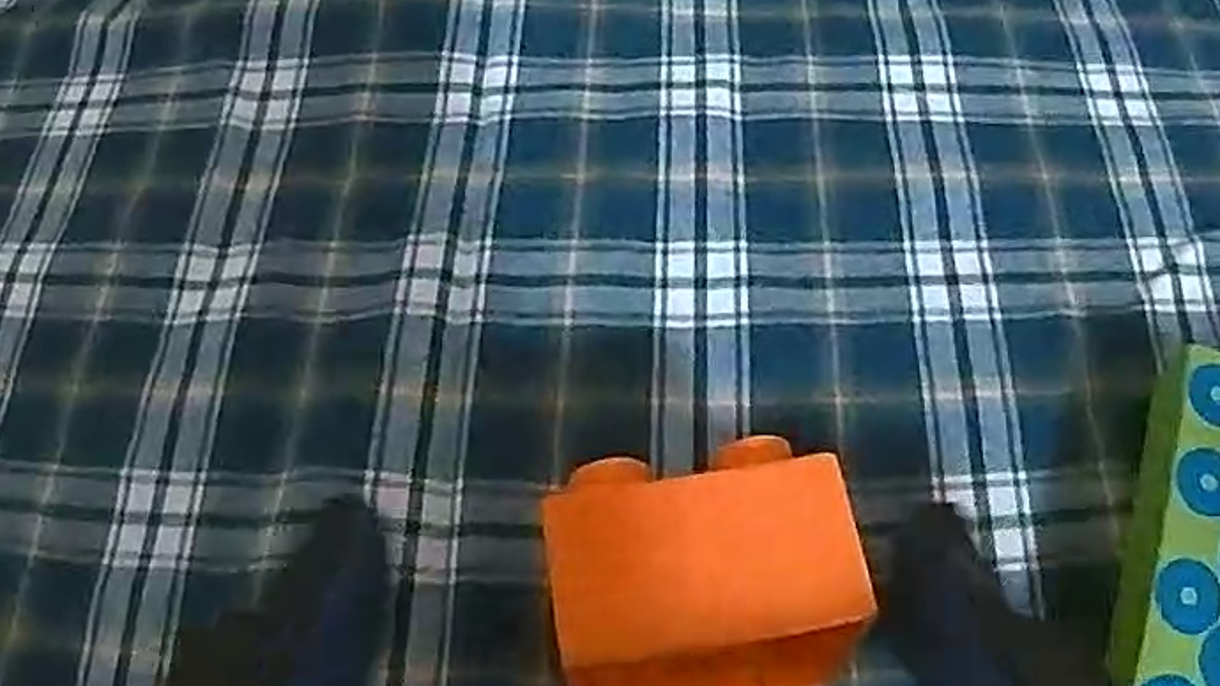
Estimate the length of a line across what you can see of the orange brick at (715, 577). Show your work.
True span ~ 3.2 cm
Edge pixels: (550, 604), (866, 553)
Apparent span = sqrt((866 - 550)**2 + (604 - 553)**2) = 320 px
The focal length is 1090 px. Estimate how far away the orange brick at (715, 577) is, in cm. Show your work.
Depth = focal length * true span / apparent span = 1090 * 3.2 / 320 = 10.9 cm
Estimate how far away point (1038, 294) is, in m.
0.159
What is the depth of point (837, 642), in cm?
10.7
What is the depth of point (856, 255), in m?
0.163
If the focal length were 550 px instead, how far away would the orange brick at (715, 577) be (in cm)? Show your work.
Depth = focal length * true span / apparent span = 550 * 3.2 / 320 = 5.5 cm
